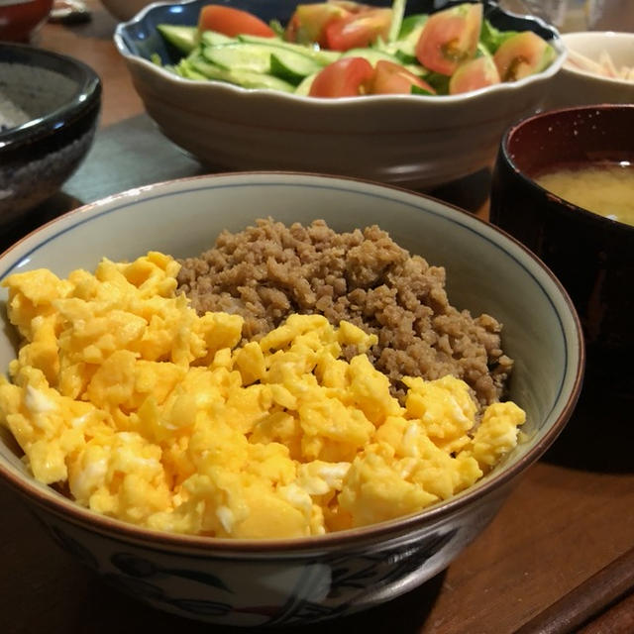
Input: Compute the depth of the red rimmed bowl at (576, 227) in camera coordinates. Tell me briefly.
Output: I'd say 33.3 cm.
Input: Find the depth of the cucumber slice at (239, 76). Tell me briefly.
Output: The camera is 45.8 cm from the cucumber slice at (239, 76).
